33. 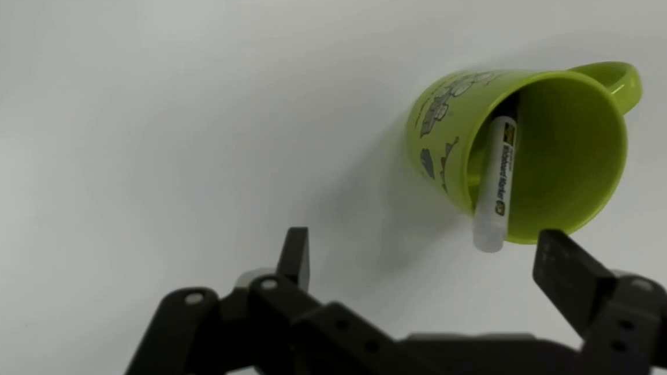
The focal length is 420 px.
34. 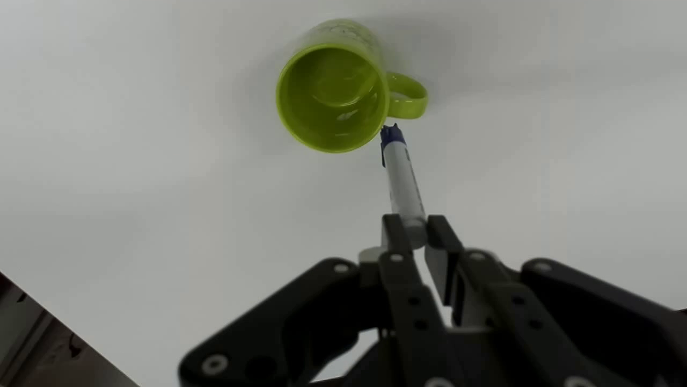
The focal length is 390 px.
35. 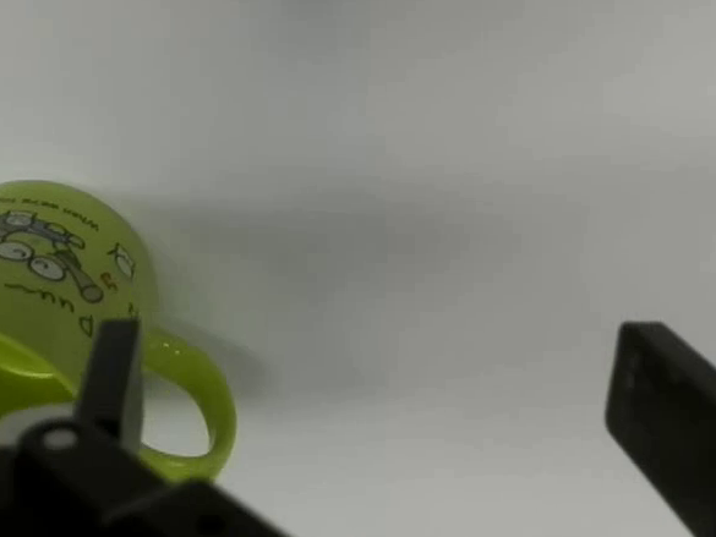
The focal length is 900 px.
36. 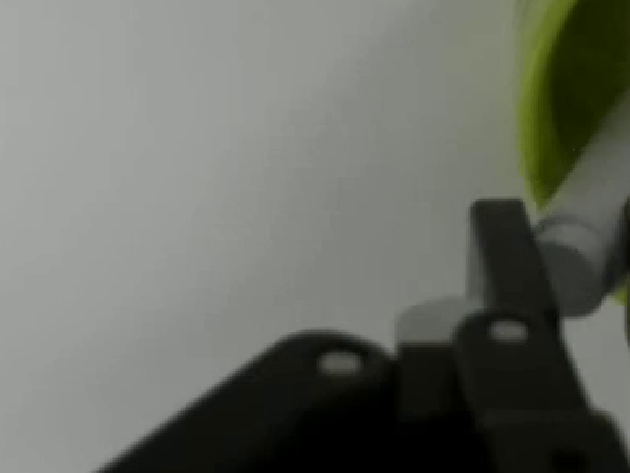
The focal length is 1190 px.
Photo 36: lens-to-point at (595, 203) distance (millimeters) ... 168
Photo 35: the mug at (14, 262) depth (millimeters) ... 249
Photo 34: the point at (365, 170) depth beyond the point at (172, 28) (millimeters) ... 80
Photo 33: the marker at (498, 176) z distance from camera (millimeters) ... 211
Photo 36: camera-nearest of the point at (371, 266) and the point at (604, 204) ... point at (604, 204)
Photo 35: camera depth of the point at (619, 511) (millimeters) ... 399
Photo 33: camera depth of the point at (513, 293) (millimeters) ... 345
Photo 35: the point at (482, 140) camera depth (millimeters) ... 316
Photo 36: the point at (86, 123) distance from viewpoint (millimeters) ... 321
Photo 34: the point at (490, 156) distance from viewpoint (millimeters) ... 433
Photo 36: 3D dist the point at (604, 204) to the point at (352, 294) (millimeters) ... 170
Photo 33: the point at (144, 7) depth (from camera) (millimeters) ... 254
